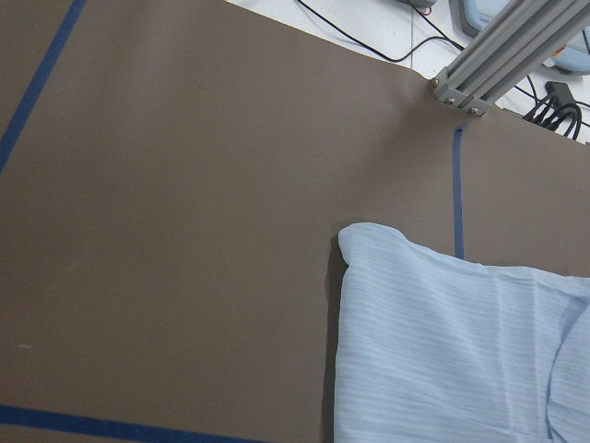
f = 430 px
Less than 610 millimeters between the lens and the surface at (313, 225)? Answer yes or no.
Yes
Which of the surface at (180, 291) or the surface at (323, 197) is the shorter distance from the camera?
The surface at (180, 291)
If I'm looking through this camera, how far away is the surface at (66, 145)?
Approx. 328 millimeters
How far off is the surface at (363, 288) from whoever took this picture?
Approx. 365 millimeters
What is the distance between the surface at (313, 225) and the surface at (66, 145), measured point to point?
Approx. 206 millimeters
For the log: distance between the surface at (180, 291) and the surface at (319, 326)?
Approx. 112 millimeters
